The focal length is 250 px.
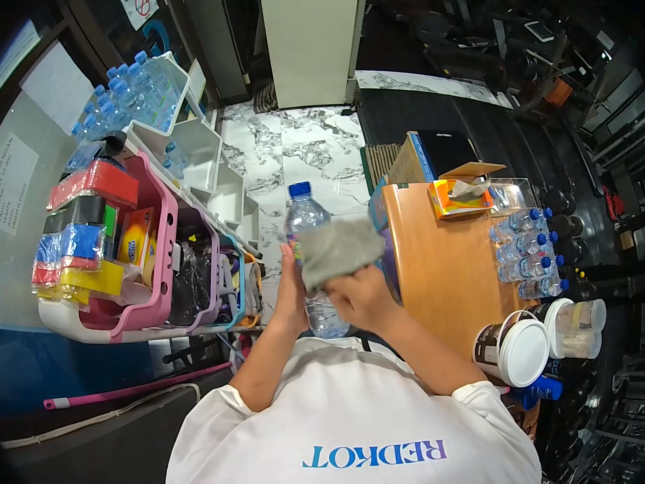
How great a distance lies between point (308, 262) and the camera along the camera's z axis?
294mm

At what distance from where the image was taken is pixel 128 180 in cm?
35.2

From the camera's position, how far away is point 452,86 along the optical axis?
1.83 m

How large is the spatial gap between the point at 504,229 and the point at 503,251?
0.08 meters

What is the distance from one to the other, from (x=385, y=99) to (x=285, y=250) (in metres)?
1.98

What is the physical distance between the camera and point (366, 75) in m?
1.92

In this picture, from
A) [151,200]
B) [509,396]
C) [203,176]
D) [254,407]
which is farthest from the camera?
[203,176]

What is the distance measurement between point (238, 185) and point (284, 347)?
3.239ft

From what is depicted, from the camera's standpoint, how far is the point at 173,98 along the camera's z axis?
0.53 metres

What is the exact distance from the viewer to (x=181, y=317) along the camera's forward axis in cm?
62.2

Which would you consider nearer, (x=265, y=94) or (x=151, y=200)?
(x=151, y=200)

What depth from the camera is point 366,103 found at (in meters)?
1.79

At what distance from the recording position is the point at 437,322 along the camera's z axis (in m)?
0.65

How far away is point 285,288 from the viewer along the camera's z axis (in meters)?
0.33

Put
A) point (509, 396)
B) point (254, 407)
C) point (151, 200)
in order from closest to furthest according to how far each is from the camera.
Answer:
point (254, 407) < point (151, 200) < point (509, 396)

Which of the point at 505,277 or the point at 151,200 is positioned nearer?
the point at 151,200

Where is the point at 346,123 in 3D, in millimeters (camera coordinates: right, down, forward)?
(174, -892, 1713)

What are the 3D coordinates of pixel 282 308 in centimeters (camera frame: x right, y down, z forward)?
(-5.5, 9.1, 32.9)

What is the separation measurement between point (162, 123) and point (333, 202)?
3.955ft

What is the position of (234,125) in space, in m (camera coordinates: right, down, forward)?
(-0.711, -0.941, 1.752)

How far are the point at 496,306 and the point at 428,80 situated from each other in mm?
2252

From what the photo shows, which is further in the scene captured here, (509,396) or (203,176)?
(203,176)

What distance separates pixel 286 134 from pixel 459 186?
1.41 meters
